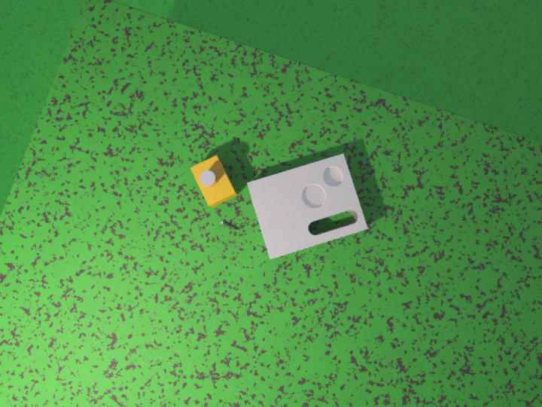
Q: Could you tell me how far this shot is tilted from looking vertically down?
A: approx. 4 degrees
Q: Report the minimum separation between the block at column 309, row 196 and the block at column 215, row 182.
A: approx. 2 cm
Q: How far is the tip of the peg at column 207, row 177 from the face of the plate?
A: approx. 2 cm
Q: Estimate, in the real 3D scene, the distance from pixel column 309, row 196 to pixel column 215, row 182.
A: approx. 16 cm
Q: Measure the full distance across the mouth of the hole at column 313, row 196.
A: approx. 4 cm
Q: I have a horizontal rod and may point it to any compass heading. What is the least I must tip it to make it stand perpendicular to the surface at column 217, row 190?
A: approx. 89 degrees
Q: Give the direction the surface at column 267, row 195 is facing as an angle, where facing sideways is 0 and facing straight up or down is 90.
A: approx. 90 degrees
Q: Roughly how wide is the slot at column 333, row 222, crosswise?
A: approx. 2 cm
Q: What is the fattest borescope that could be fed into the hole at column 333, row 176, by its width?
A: approx. 3 cm
